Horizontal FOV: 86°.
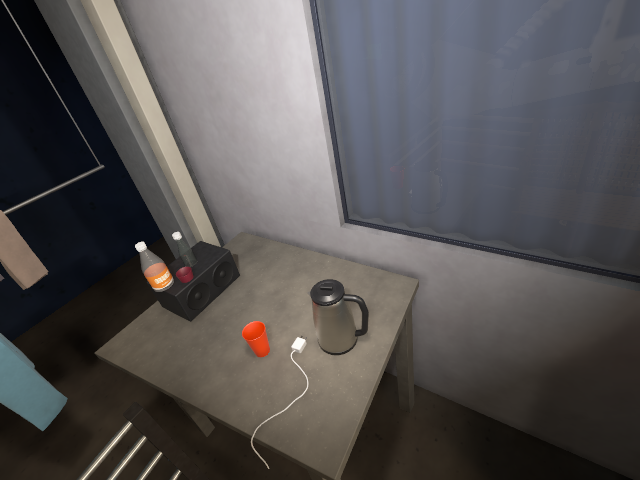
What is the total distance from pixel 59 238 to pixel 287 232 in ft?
7.607

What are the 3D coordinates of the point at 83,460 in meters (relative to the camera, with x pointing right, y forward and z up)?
(-1.279, 1.862, -1.192)

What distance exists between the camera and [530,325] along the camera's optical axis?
4.041 ft

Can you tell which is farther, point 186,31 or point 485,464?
point 485,464

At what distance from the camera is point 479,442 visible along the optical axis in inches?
63.08

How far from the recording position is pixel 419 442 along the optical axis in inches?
64.81

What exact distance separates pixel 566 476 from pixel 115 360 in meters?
1.893

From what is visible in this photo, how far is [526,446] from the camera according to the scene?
61.30 inches

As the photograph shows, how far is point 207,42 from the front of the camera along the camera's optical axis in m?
1.279

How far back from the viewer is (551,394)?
1.372m

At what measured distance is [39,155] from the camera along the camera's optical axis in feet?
8.664

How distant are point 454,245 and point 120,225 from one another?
3.113 meters

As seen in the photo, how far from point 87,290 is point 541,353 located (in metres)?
3.447

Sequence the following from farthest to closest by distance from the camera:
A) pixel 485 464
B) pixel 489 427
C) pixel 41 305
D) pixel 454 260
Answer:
pixel 41 305 → pixel 489 427 → pixel 485 464 → pixel 454 260

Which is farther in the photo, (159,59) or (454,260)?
(159,59)

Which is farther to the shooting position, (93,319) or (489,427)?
(93,319)

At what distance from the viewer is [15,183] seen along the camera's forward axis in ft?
8.388

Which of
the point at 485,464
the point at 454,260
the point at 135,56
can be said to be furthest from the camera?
the point at 485,464

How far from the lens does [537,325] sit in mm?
1215

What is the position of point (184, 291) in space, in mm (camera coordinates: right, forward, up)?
(-527, 1339, -200)

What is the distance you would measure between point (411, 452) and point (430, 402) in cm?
27.0

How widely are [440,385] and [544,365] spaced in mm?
572

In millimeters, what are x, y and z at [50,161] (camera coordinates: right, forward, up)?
(-2117, 2706, 617)
